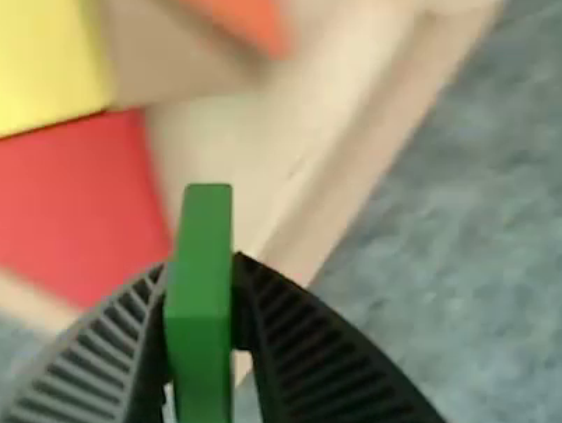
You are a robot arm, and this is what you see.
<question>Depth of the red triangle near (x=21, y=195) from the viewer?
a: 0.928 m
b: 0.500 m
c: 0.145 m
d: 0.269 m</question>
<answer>c</answer>
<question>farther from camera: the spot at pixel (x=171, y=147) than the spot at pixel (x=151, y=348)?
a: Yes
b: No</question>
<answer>a</answer>
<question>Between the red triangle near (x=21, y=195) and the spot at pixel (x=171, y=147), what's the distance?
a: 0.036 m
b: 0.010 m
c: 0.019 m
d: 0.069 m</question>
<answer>a</answer>
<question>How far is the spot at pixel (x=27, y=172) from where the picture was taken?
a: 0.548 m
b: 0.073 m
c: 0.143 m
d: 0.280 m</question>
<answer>c</answer>
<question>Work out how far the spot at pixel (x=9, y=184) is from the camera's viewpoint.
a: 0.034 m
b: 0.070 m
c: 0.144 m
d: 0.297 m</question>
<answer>c</answer>
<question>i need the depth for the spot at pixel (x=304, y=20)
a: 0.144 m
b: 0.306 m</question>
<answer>a</answer>
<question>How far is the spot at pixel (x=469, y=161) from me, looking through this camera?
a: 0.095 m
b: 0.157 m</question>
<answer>b</answer>
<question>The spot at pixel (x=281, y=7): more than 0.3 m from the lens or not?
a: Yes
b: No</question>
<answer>b</answer>
